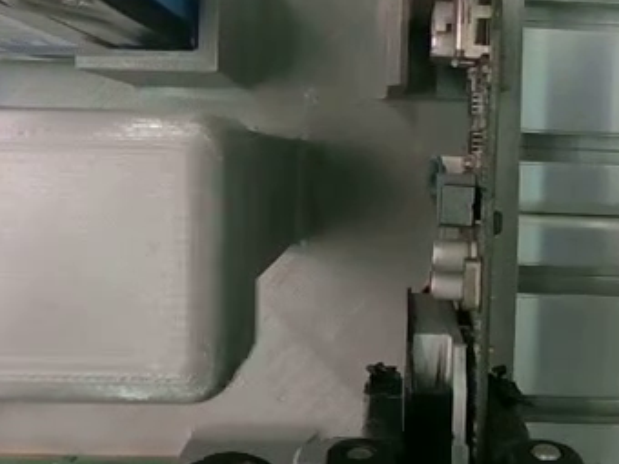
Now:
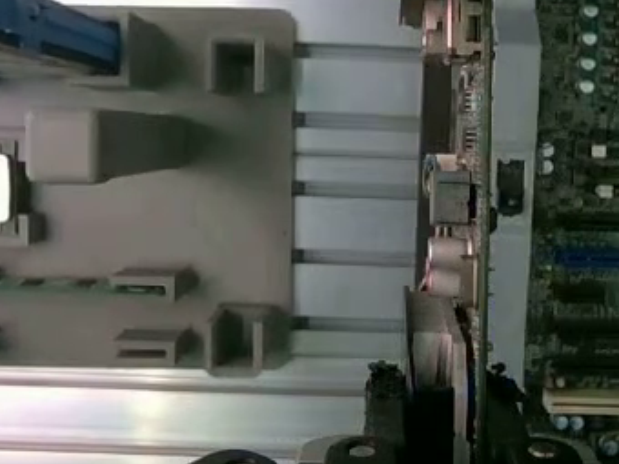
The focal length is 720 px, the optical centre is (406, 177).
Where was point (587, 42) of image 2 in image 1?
out of view
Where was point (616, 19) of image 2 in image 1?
out of view
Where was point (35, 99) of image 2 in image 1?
[14, 104]
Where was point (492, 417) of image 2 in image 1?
on the gripper
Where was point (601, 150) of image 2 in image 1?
out of view
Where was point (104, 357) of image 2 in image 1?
out of view
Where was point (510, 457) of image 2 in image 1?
on the gripper
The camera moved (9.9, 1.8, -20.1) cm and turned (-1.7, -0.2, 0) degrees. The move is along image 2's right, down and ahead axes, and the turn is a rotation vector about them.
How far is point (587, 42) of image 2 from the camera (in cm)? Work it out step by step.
Same point in image 1: out of view, so can't triangulate
Depth by eye ≈ 38.9 cm
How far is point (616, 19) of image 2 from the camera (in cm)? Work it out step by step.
Same point in image 1: out of view, so can't triangulate
Depth by eye ≈ 39.5 cm
